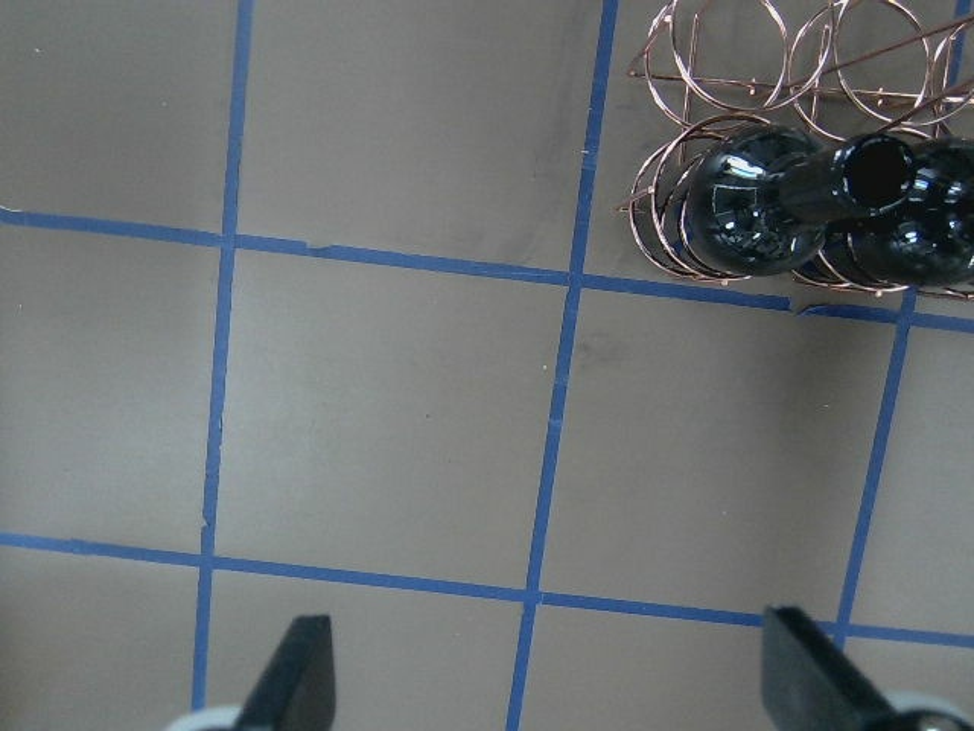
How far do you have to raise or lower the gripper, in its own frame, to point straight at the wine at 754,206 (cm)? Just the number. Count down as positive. -11.5
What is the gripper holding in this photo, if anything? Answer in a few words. nothing at all
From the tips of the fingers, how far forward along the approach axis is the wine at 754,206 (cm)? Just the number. 16.8
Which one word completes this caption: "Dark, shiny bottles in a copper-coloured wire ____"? rack
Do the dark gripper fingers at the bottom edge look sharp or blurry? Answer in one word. blurry
